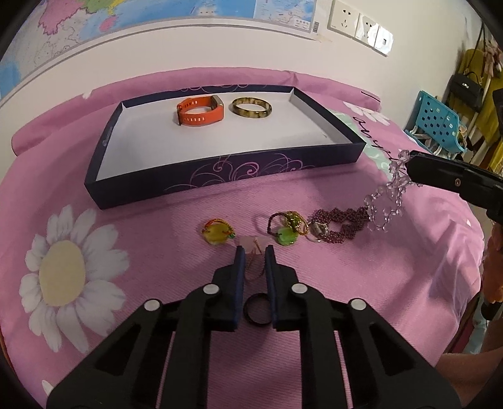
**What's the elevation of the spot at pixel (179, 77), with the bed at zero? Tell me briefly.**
It's 2.8 centimeters up.

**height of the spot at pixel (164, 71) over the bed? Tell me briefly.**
Its height is 4.1 centimeters.

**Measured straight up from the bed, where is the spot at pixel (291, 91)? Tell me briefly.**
Its height is 2.0 centimeters.

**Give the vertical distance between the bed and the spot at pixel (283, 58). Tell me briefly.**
Its height is 7.0 centimeters.

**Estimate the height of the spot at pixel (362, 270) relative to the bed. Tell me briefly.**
It's 0.0 centimeters up.

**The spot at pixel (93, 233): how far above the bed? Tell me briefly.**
It's 0.0 centimeters up.

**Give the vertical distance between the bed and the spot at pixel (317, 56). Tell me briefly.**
It's 9.3 centimeters up.

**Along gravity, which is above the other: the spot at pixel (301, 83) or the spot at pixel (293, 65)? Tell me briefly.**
The spot at pixel (293, 65) is higher.

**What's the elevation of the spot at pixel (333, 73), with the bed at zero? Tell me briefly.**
It's 5.7 centimeters up.

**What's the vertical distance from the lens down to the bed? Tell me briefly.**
The camera is at 12.3 centimeters.

